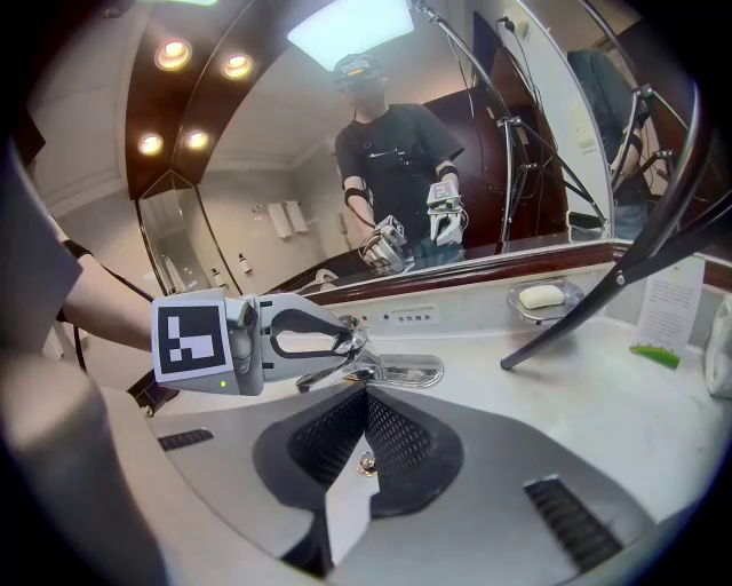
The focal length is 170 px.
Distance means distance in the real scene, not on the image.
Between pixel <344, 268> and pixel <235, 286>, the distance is 119.8 cm.
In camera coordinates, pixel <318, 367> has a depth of 18.1 cm.
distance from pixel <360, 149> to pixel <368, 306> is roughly 76.1 cm
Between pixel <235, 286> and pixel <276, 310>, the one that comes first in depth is pixel <276, 310>.
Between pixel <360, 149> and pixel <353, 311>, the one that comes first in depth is pixel <353, 311>.
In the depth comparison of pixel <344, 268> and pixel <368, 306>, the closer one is pixel <368, 306>.
